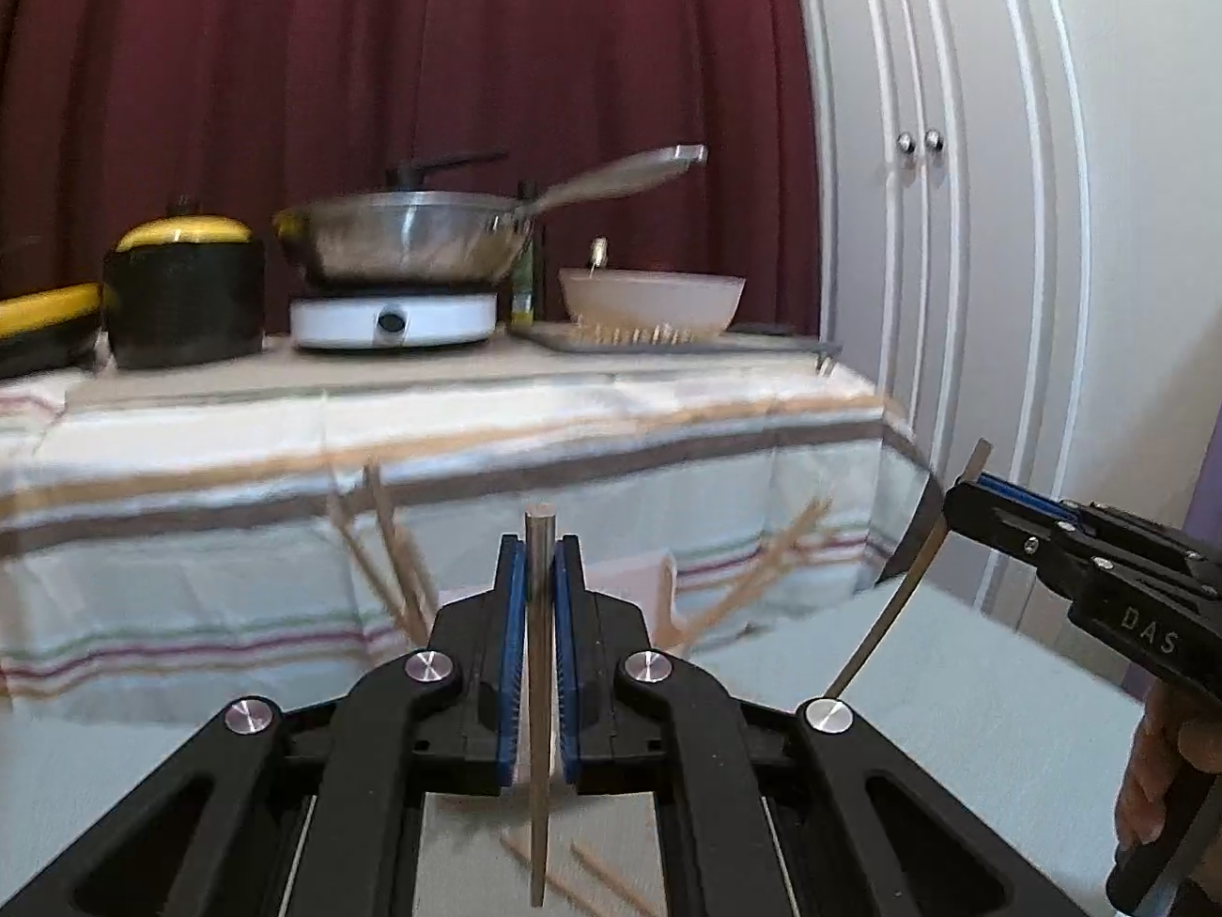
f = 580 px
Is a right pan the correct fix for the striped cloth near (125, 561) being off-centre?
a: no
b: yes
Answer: a
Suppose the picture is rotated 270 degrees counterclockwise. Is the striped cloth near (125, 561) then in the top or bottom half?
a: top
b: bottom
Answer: a
